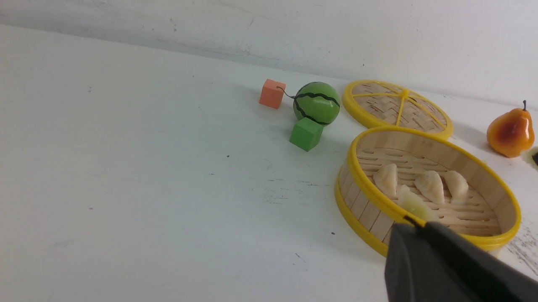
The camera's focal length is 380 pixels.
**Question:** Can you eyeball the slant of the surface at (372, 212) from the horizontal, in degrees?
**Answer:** approx. 86 degrees

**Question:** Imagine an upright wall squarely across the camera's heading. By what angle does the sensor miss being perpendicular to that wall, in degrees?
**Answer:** approx. 56 degrees

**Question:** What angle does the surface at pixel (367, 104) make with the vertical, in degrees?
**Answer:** approx. 81 degrees

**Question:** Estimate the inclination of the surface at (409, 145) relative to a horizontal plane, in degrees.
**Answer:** approx. 81 degrees

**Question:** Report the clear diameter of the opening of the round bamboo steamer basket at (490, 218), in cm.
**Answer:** approx. 21 cm

